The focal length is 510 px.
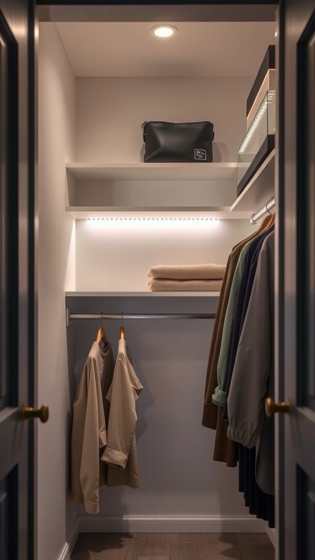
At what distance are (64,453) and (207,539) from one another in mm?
983

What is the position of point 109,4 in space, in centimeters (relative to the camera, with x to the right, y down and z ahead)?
(-12, -69, 129)

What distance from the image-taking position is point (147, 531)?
9.52 feet

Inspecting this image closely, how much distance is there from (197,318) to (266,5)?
5.40ft

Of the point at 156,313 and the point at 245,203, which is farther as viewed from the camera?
the point at 156,313

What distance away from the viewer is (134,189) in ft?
9.68

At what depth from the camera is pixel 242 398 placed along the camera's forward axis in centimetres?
169

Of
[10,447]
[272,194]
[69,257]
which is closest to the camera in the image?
[10,447]

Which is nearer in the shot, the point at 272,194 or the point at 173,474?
the point at 272,194

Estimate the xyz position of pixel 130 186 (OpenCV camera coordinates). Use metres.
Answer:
(-0.15, -0.54, 2.95)

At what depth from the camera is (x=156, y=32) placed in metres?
2.40

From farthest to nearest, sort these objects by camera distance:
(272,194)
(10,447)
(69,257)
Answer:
(69,257) > (272,194) > (10,447)

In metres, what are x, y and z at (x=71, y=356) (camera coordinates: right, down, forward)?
(-0.46, 0.41, 2.77)

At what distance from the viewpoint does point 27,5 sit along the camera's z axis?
4.10 feet

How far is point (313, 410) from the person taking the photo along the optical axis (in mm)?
1061

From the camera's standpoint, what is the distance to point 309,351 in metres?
1.09

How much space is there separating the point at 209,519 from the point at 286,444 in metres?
1.92

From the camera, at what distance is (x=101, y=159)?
2.93 m

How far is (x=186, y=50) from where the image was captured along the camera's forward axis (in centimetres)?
261

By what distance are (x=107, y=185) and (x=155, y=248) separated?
45 centimetres

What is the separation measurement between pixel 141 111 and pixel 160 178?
1.35 ft

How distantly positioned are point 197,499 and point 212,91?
7.67 ft

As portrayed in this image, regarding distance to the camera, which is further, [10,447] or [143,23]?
[143,23]
